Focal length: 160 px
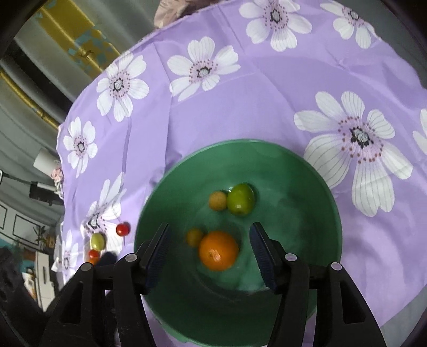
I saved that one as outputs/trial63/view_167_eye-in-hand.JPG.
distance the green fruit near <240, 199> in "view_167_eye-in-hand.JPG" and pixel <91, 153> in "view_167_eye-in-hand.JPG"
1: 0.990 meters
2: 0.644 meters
2
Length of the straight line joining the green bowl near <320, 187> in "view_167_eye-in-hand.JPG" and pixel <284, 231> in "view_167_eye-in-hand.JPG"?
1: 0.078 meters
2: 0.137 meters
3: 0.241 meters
1
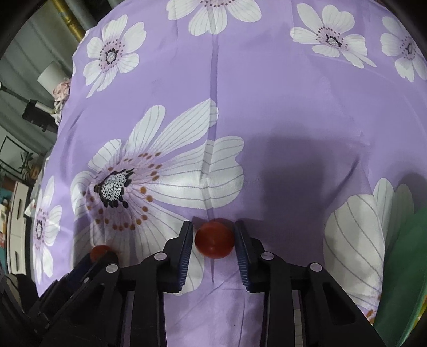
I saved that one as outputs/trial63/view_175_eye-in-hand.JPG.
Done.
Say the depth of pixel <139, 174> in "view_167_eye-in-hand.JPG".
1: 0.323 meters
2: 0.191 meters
1
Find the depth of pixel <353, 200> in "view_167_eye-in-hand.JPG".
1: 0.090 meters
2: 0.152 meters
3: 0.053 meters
2
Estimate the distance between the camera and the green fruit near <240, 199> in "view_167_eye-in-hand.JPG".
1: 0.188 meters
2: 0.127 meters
1
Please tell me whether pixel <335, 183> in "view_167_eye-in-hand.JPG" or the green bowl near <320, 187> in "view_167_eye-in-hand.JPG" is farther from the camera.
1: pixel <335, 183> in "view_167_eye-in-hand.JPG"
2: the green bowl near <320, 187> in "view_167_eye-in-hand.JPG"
1
